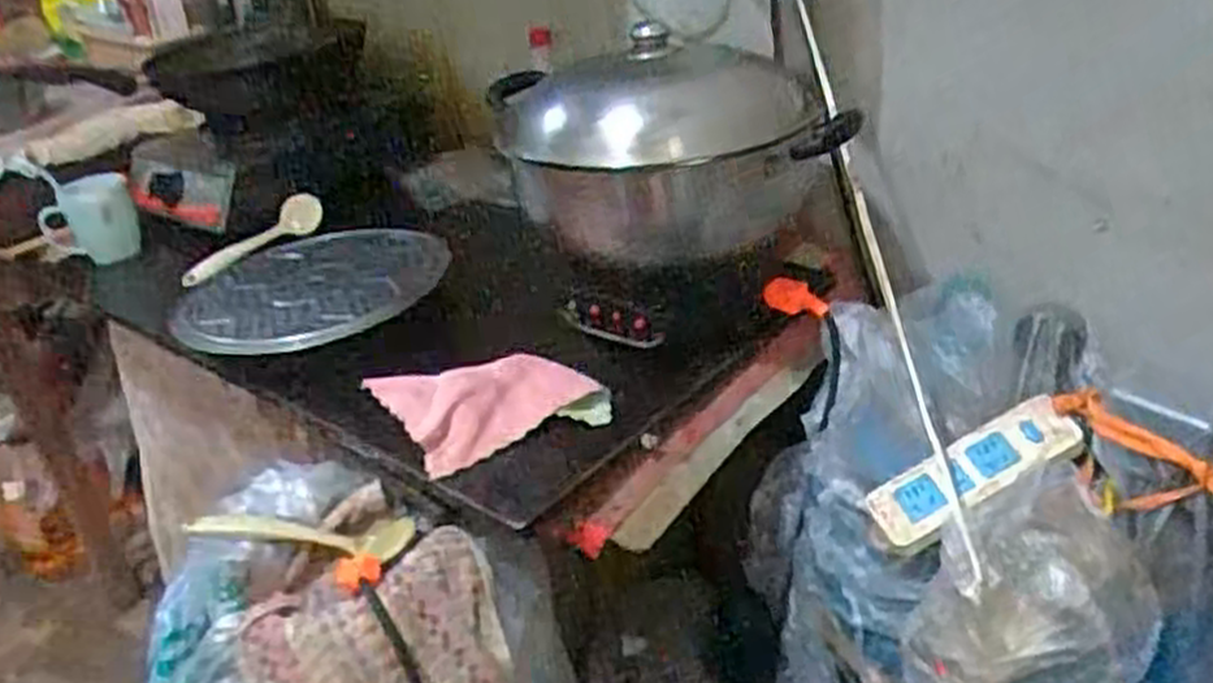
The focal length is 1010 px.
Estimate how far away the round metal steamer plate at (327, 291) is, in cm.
114.4
